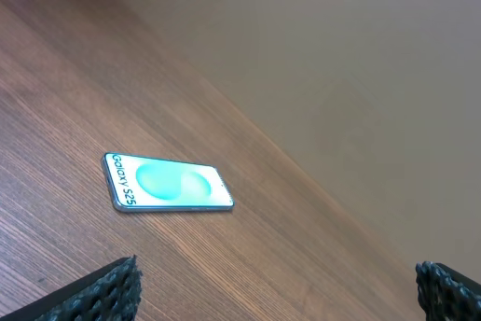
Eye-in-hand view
[INFO] left or right from the jaws to the phone: Left
[INFO] remaining stroke from the jaw tips to the phone: 20 centimetres
